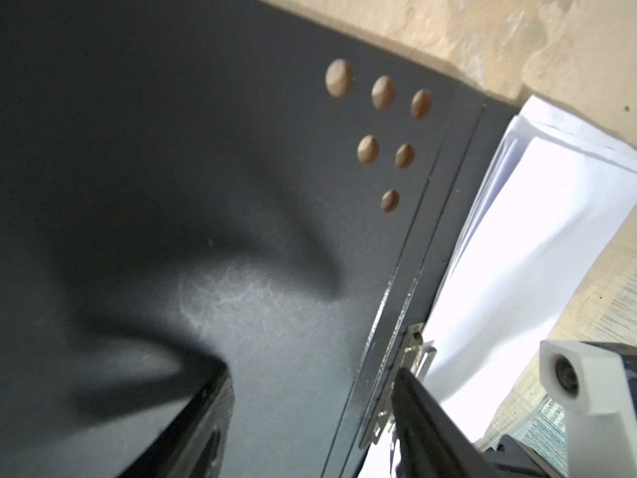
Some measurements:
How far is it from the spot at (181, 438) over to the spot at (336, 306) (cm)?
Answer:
approx 5.9 cm
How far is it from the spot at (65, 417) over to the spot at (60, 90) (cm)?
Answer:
approx 8.3 cm
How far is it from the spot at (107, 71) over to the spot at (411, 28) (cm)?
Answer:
approx 7.3 cm
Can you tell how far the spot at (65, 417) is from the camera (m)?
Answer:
I'd say 0.077 m.
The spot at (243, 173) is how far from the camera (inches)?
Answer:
That's 2.7 in.
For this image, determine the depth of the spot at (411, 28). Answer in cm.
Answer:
Roughly 7.1 cm.
